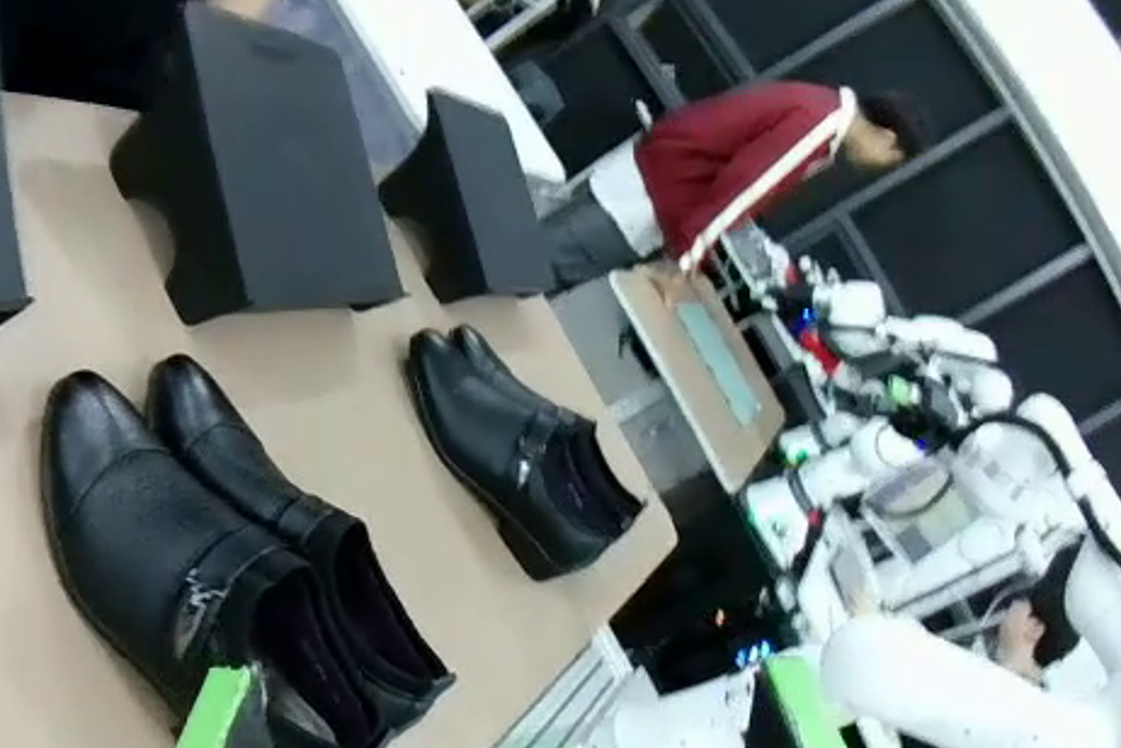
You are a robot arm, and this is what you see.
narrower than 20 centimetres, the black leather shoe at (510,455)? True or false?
true
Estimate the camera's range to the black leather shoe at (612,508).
It's about 83.2 centimetres away.
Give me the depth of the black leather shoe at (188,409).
Its depth is about 50.5 centimetres.
